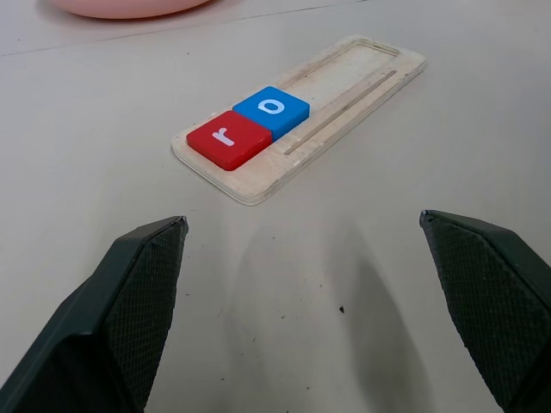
(1) How long would a straight line from pixel x=288, y=78 to pixel x=325, y=369 be? I need it in millimeters. Answer in JSON.
Solution: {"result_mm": 176}
(2) checking depth order, pixel x=303, y=133 or pixel x=288, y=78 nearer the camera? Answer in JSON.
Solution: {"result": "pixel x=303, y=133"}
(3) Which is nearest the camera out of pixel x=203, y=348 and pixel x=270, y=85? Answer in JSON.
Solution: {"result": "pixel x=203, y=348"}
(4) Estimate how far from the lens pixel x=398, y=98 is. I need it in millimeters. Answer in JSON.
Solution: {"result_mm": 204}
(5) hey which is further back, pixel x=325, y=369 or pixel x=429, y=77
Answer in JSON.
Solution: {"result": "pixel x=429, y=77"}
